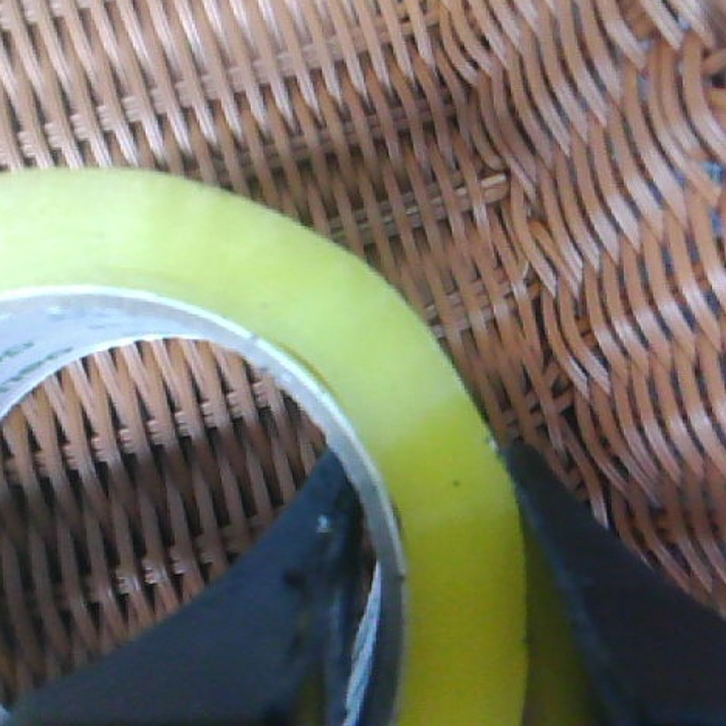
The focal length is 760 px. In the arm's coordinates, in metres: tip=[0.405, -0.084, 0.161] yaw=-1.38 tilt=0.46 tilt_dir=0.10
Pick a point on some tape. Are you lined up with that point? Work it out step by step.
Tape: pixel (61, 265)
Going straight down, the gripper lands at: (425, 540)
Offset right in the image: about -0.047 m
Offset up in the image: about 0.037 m
Image right, in the arm's axes = (cos(yaw), sin(yaw)) = (cos(-1.38), sin(-1.38)) = (0.190, -0.982)
Image up, in the arm's axes = (-sin(yaw), cos(yaw)) = (0.982, 0.190)
Move = offset right * image right + offset up * image up = -0.047 * (0.190, -0.982) + 0.037 * (0.982, 0.190) = (0.027, 0.053) m
New position = tip + move = (0.405, -0.084) + (0.027, 0.053) = (0.432, -0.031) m
Distance to move = sqrt(0.027^2 + 0.053^2) = 0.059 m
Lined up (within 0.02 m)? 0.059 >= 0.02, so no
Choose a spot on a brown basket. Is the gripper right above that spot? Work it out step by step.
Brown basket: pixel (624, 188)
Going straight down, the gripper lands at: (425, 540)
Offset right in the image: about 0.034 m
Offset up in the image: about 0.060 m
Image right, in the arm's axes = (cos(yaw), sin(yaw)) = (cos(-1.38), sin(-1.38)) = (0.190, -0.982)
Image up, in the arm's axes = (-sin(yaw), cos(yaw)) = (0.982, 0.190)
Move = offset right * image right + offset up * image up = 0.034 * (0.190, -0.982) + 0.060 * (0.982, 0.190) = (0.065, -0.022) m
New position = tip + move = (0.405, -0.084) + (0.065, -0.022) = (0.470, -0.106) m
Distance to move = sqrt(0.065^2 + (-0.022)^2) = 0.069 m
Lined up (within 0.02 m)? 0.069 >= 0.02, so no
